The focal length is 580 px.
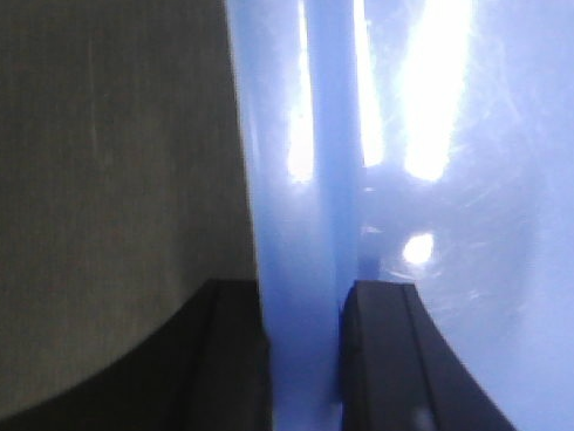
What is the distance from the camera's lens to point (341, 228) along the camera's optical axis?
0.453 ft

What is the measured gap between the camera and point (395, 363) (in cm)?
8.4

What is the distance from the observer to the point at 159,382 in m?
0.08

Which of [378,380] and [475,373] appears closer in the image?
[378,380]

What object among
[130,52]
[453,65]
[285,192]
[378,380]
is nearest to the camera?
[378,380]

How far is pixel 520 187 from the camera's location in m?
0.14

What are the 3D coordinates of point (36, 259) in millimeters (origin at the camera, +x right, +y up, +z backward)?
(-105, -18, -247)

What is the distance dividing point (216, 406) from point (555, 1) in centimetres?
11.4

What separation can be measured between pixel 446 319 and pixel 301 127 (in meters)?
0.08

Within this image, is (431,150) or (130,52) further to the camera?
(130,52)

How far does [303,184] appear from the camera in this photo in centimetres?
10.4

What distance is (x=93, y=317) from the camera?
9.75 inches

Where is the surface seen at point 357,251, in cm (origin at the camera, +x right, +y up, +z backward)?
(1.8, -0.9, -14.8)

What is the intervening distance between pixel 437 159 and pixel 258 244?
0.198ft

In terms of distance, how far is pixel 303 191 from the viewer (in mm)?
104

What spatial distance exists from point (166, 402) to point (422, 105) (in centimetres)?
9.6

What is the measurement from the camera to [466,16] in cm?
13.2

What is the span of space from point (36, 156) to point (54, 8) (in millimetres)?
61

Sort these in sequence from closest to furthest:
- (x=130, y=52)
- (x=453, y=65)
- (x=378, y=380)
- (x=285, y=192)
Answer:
1. (x=378, y=380)
2. (x=285, y=192)
3. (x=453, y=65)
4. (x=130, y=52)

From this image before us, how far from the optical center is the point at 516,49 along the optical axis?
134mm

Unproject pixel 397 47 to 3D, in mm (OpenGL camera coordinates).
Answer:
(26, 40, -135)

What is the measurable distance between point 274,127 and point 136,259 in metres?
0.16

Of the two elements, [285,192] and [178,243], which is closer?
[285,192]
